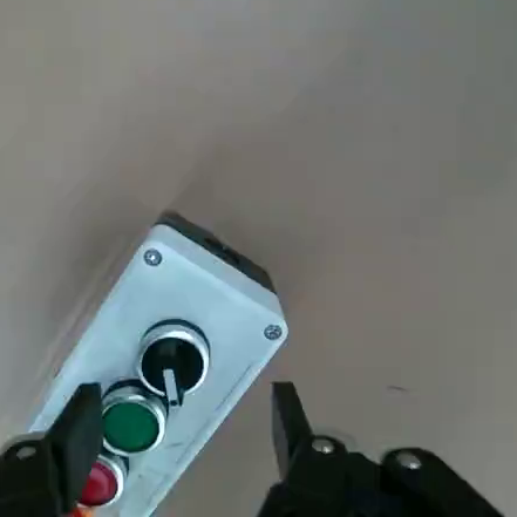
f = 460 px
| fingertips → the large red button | 7 cm. |
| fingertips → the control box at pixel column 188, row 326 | 3 cm. |
